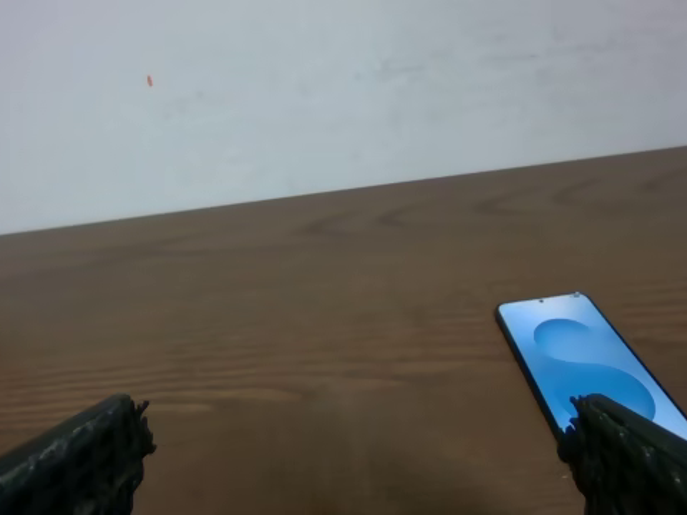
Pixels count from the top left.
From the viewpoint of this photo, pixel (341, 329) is 0.376 m away.
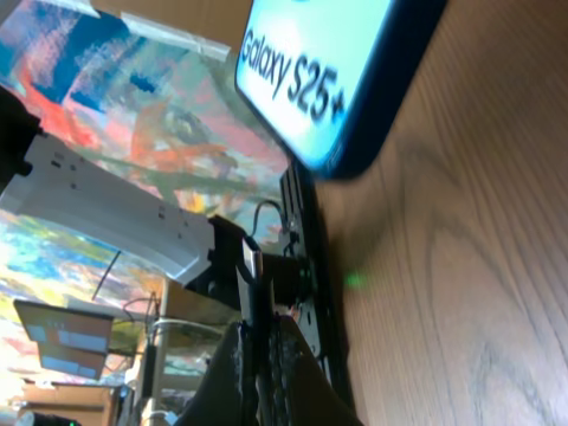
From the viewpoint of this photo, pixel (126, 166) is 1.097 m away.
